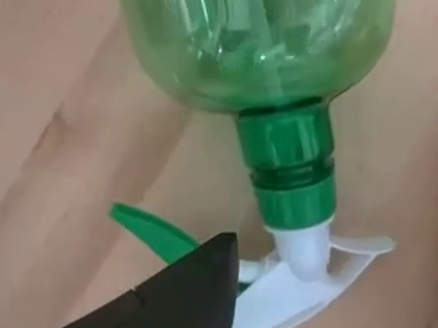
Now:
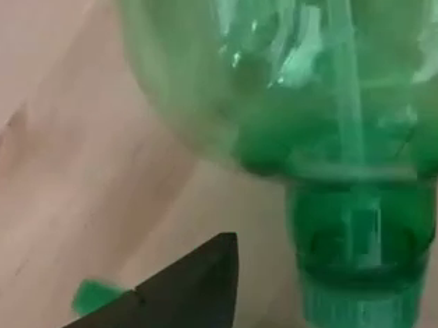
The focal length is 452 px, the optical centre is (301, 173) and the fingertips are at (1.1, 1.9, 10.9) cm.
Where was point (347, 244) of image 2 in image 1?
[277, 153]
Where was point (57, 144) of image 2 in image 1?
[86, 128]
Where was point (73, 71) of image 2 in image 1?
[94, 77]
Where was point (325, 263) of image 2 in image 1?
[265, 170]
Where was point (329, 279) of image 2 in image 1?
[268, 183]
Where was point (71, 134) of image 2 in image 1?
[95, 119]
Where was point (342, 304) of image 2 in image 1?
[278, 198]
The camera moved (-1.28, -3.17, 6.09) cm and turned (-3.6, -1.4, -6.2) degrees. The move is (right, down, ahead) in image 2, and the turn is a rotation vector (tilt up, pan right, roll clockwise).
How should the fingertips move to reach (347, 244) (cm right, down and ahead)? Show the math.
Match in image 1: (277, 153)
Lens distortion: small
Corrected for the turn = (277, 153) rotated by (3.6, 1.4, 6.2) degrees = (292, 123)
Shift in y = 123 − 244 = -121 px
Pixels from centre = 123 − 173 = -50 px
Depth = (focal length × move down − pixels from centre × move ahead) ÷ shift = (452 × (-3.17) − (-50) × 6.09) ÷ (-121) = (-1432.84 − (-304.5)) ÷ (-121) = -1128.34 ÷ (-121) = 9.3 cm
Right of the camera = (x − centre x) × depth ÷ focal length = (347 − 301) × 9.3 ÷ 452 = 0.9 cm
Down from the camera = (y − centre y) × depth ÷ focal length = (244 − 173) × 9.3 ÷ 452 = 1.5 cm
Offset = (right, down, depth) − fingertips = (0.9, 1.5, 9.3) − (1.1, 1.9, 10.9) = (-0.2, -0.4, -1.6) cm
Would the fingertips close on that exact spot? yes
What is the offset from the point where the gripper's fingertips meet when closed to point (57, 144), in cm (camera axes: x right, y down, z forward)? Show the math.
Match in image 1: (86, 128)
Lens distortion: small
Corrected for the turn = (86, 128) rotated by (3.6, 1.4, 6.2) degrees = (105, 77)
Shift in y = 77 − 144 = -67 px
Pixels from centre = 77 − 173 = -96 px
Depth = (focal length × move down − pixels from centre × move ahead) ÷ shift = (452 × (-3.17) − (-96) × 6.09) ÷ (-67) = (-1432.84 − (-584.64)) ÷ (-67) = -848.2 ÷ (-67) = 12.7 cm
Right of the camera = (x − centre x) × depth ÷ focal length = (57 − 301) × 12.7 ÷ 452 = -6.9 cm
Down from the camera = (y − centre y) × depth ÷ focal length = (144 − 173) × 12.7 ÷ 452 = -0.8 cm
Offset = (right, down, depth) − fingertips = (-6.9, -0.8, 12.7) − (1.1, 1.9, 10.9) = (-8.0, -2.7, 1.8) cm
Would the fingertips close on that exact spot? no
